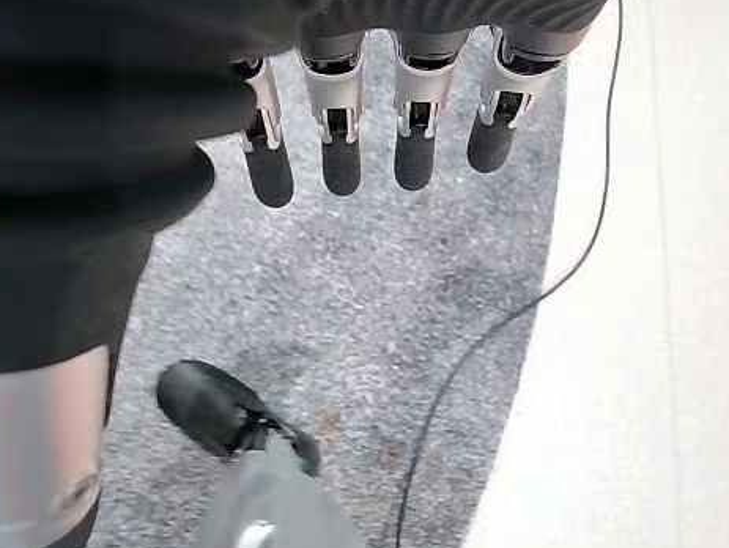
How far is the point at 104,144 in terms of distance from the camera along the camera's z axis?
0.155 ft

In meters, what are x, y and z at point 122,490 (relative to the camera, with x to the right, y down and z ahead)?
(-0.245, 0.221, 0.505)

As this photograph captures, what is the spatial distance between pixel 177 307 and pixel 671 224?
28.58 inches

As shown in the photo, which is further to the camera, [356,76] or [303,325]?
[303,325]

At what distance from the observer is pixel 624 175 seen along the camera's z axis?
2.548 feet

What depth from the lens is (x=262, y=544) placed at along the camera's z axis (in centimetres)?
23.0

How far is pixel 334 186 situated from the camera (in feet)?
0.708

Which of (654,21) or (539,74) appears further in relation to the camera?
(654,21)

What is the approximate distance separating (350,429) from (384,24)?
1.718ft

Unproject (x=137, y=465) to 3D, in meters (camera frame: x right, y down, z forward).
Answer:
(-0.233, 0.198, 0.514)

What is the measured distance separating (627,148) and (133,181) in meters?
0.878

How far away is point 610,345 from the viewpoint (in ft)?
2.278

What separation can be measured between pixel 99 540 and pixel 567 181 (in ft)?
2.412

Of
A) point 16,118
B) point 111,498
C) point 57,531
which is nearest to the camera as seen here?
point 16,118

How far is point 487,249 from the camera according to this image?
0.676 meters

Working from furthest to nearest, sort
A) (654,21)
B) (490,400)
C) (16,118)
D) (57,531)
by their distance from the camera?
(654,21), (490,400), (57,531), (16,118)

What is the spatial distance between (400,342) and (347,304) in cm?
8.2

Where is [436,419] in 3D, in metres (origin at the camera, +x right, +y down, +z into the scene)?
(0.090, 0.179, 0.604)

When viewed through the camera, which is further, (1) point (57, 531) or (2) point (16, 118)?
(1) point (57, 531)

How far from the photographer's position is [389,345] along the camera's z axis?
0.610 meters

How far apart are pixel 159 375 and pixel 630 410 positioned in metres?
0.606

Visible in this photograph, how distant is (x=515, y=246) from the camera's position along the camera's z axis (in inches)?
27.08

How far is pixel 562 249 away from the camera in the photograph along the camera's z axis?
712 millimetres
